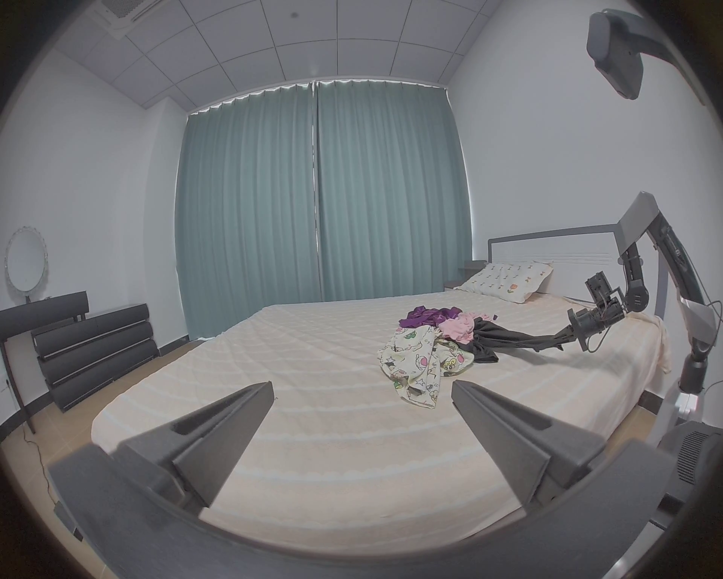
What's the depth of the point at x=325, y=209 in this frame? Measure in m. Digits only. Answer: 1.78
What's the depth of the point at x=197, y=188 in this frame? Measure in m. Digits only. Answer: 1.62
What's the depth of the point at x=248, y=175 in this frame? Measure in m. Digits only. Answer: 1.66
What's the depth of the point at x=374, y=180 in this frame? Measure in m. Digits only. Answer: 1.79
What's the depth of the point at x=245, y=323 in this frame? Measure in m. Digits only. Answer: 1.00
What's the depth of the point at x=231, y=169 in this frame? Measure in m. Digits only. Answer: 1.63
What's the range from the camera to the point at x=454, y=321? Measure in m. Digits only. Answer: 0.61
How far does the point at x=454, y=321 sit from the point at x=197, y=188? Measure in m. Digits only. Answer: 2.65
